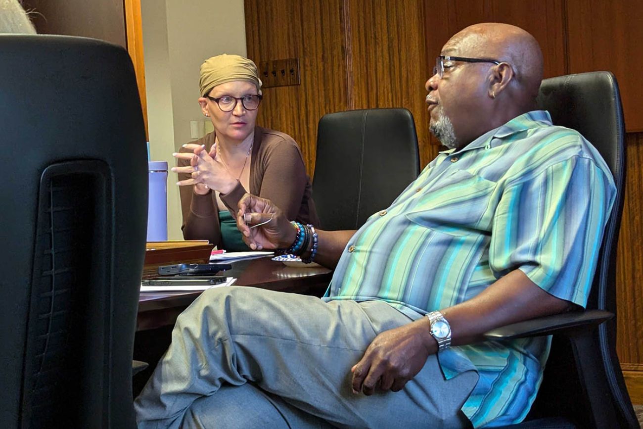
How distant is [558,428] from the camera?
4.17 feet

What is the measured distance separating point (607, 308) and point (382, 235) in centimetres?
47

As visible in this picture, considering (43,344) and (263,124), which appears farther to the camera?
(263,124)

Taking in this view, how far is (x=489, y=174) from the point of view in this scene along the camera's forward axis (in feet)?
5.08

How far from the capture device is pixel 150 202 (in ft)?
6.10

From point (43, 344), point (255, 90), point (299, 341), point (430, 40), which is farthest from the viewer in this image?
point (430, 40)

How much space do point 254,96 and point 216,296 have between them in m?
1.60

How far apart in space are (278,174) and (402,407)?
1493mm

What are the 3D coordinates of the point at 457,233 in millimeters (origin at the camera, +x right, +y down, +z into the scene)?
(273, 38, 1518)

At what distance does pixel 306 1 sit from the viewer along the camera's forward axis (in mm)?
4090

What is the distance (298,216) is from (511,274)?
1.45 meters

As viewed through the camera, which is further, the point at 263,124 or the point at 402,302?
the point at 263,124

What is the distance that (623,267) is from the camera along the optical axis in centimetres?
310

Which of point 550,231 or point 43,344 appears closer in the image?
point 43,344

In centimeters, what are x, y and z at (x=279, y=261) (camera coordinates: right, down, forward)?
(-11, 12, 198)

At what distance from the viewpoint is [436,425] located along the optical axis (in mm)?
1276

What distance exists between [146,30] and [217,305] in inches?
123

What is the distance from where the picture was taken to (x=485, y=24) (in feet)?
6.03

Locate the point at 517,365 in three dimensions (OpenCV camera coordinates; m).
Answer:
(0.35, 0.27, 1.36)

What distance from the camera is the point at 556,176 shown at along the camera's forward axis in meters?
1.41

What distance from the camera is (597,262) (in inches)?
53.7

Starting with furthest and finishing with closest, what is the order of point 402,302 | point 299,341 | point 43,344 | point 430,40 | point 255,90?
point 430,40 → point 255,90 → point 402,302 → point 299,341 → point 43,344

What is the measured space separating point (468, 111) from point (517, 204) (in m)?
0.45
